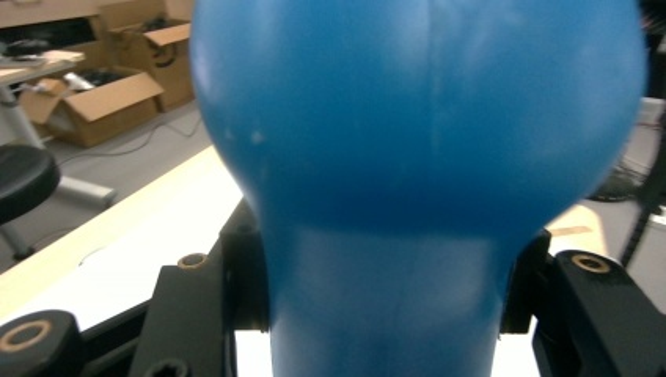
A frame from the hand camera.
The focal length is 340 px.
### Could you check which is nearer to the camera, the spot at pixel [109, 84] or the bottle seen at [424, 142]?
Should be the bottle seen at [424, 142].

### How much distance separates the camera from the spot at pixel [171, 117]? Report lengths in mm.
The camera is 2295 millimetres from the spot at pixel [171, 117].

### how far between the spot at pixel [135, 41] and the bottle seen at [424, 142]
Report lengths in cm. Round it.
Roughly 254 centimetres in a straight line.

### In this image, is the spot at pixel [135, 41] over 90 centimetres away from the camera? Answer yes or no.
yes

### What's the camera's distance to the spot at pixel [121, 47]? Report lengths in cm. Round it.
214 centimetres from the camera.

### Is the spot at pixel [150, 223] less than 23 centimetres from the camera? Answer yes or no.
no

